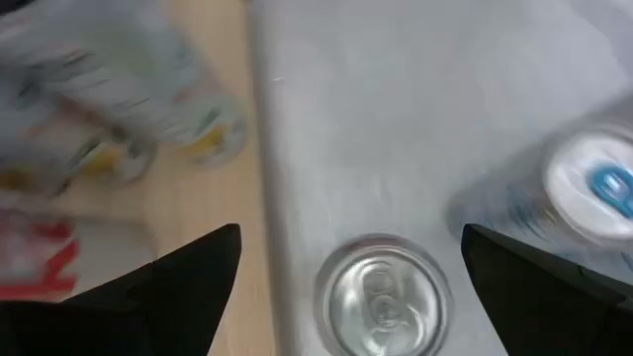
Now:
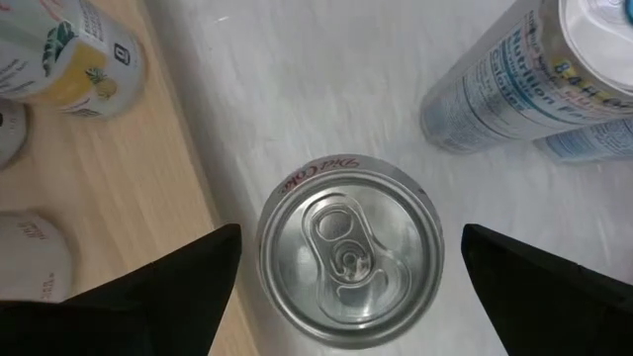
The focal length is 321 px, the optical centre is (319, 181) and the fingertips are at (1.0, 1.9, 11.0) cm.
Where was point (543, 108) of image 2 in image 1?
[534, 229]
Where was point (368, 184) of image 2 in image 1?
[406, 259]
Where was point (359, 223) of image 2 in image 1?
[396, 286]
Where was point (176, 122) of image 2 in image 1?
[258, 180]
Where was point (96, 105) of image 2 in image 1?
[207, 157]
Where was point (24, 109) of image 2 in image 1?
[152, 147]
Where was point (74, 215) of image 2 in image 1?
[163, 233]
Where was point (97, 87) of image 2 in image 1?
[215, 147]
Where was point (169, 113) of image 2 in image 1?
[254, 174]
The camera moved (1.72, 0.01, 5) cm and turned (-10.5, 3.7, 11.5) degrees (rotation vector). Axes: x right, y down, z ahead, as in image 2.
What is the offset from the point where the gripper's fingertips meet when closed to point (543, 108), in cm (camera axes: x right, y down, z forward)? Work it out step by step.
Match in image 1: (534, 229)
Lens distortion: small
Without the rotation = (534, 229) rotated by (10.5, -3.7, -11.5) degrees = (505, 129)
Parallax in x = 505 − 543 = -38 px
Pixels from centre = 505 − 319 = 186 px
Depth = (focal length × move right − pixels from centre × move ahead) ÷ parallax = (321 × 1.72 − 186 × 5) ÷ (-38) = (552.12 − 930) ÷ (-38) = -377.88 ÷ (-38) = 9.9 cm
Right of the camera = (x − centre x) × depth ÷ focal length = (543 − 319) × 9.9 ÷ 321 = 6.9 cm
Down from the camera = (y − centre y) × depth ÷ focal length = (108 − 181) × 9.9 ÷ 321 = -2.3 cm
From the fingertips = (right, down, depth) − fingertips = (6.9, -2.3, 9.9) − (1.0, 1.9, 11.0) = (5.9, -4.2, -1.1) cm
Between the fingers? no
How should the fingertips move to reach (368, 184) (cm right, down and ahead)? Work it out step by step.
Match in image 1: (406, 259)
Lens distortion: small
Without the rotation = (406, 259) rotated by (10.5, -3.7, -11.5) degrees = (390, 182)
Parallax in x = 390 − 368 = 22 px
Pixels from centre = 390 − 319 = 71 px
Depth = (focal length × move right − pixels from centre × move ahead) ÷ parallax = (321 × 1.72 − 71 × 5) ÷ 22 = (552.12 − 355) ÷ 22 = 197.12 ÷ 22 = 9.0 cm
Right of the camera = (x − centre x) × depth ÷ focal length = (368 − 319) × 9.0 ÷ 321 = 1.4 cm
Down from the camera = (y − centre y) × depth ÷ focal length = (184 − 181) × 9.0 ÷ 321 = 0.1 cm
From the fingertips = (right, down, depth) − fingertips = (1.4, 0.1, 9.0) − (1.0, 1.9, 11.0) = (0.4, -1.8, -2.0) cm
Between the fingers? no
